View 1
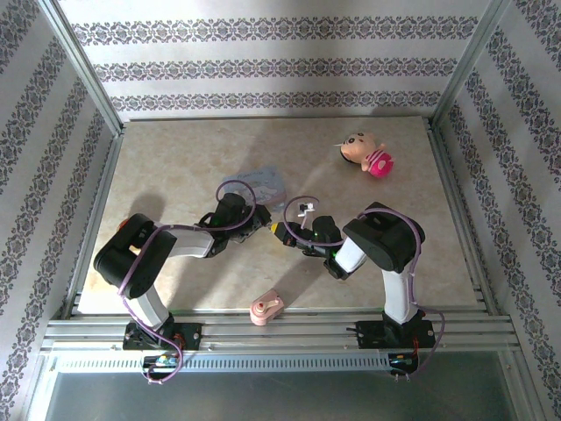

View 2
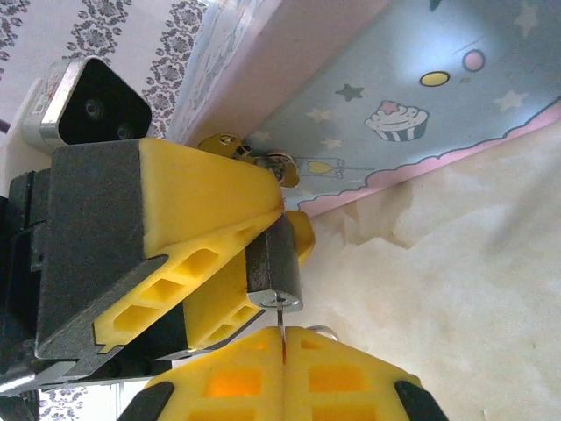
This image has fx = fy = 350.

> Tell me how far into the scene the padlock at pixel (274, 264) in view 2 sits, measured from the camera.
100mm
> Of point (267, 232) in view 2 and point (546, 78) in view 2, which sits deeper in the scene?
Point (267, 232) in view 2
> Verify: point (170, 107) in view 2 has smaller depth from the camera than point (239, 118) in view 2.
No
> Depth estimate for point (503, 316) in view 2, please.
86mm
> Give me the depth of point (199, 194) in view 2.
88mm
